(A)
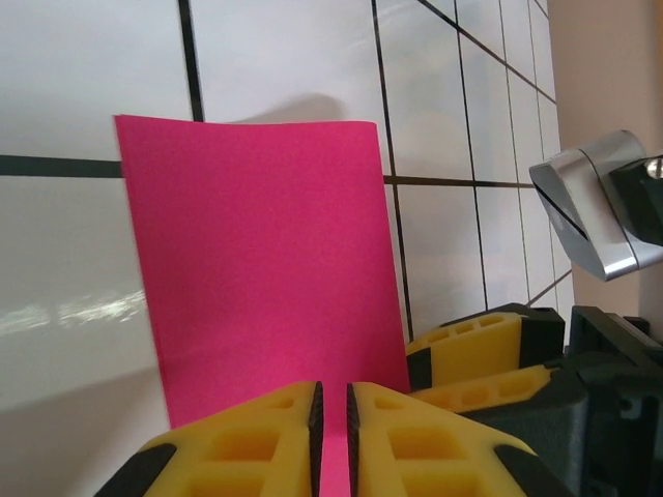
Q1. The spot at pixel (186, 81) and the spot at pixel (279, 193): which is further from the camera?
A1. the spot at pixel (279, 193)

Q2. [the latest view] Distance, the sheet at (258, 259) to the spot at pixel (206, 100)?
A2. approximately 4.8cm

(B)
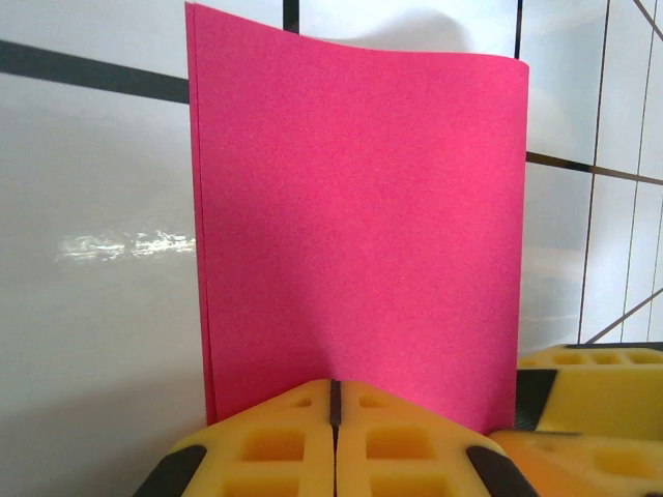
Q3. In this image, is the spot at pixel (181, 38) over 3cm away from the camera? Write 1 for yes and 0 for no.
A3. 1

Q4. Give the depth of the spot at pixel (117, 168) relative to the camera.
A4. approximately 6.1cm

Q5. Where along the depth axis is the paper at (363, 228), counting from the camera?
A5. approximately 9.5cm

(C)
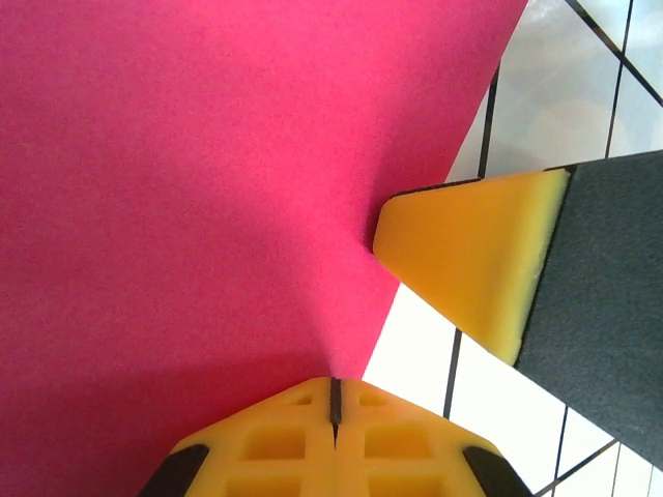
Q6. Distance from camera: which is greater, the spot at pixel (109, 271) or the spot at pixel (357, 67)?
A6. the spot at pixel (357, 67)

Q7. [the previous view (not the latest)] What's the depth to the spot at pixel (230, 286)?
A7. approximately 7.5cm

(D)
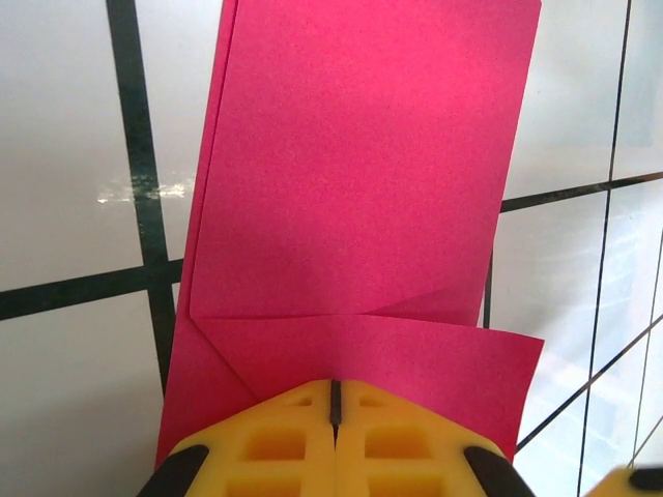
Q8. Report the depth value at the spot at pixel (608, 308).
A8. approximately 21.1cm

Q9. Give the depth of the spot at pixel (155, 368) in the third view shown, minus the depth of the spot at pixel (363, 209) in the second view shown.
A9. -2.4cm

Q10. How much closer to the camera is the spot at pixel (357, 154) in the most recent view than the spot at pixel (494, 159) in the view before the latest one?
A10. 3.8cm

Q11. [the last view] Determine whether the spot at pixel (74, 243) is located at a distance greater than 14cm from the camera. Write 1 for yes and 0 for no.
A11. 0

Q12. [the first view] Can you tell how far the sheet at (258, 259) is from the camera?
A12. approximately 12.5cm

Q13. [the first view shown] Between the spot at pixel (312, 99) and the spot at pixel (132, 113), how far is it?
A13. approximately 6.9cm

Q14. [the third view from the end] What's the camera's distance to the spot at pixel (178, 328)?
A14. approximately 7.0cm

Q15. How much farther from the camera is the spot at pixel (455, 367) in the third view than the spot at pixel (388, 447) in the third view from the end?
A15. 5.6cm

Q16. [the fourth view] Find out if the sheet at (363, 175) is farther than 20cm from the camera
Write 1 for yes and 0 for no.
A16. 0

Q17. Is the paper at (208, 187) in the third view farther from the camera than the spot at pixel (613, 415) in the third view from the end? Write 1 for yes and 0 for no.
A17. 0

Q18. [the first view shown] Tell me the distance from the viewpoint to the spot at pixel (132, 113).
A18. approximately 9.8cm

